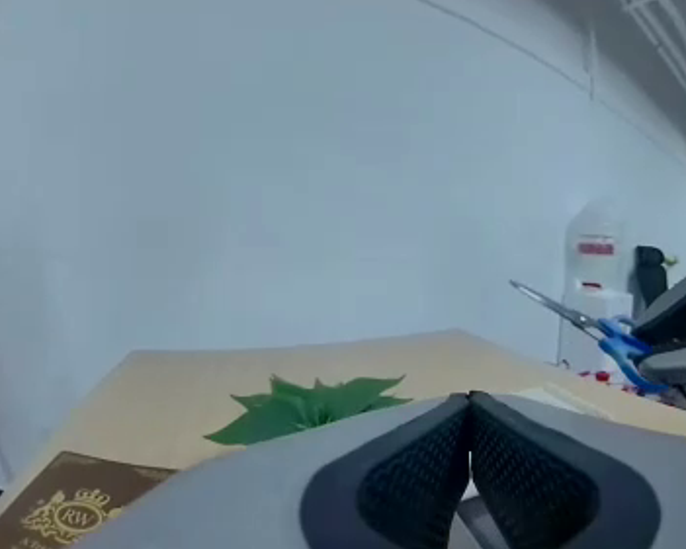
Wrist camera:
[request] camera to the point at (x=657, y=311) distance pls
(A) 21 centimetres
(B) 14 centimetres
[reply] B
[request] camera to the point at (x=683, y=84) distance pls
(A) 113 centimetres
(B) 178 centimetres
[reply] A
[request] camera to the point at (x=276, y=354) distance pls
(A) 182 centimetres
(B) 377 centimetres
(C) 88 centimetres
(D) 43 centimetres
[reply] C
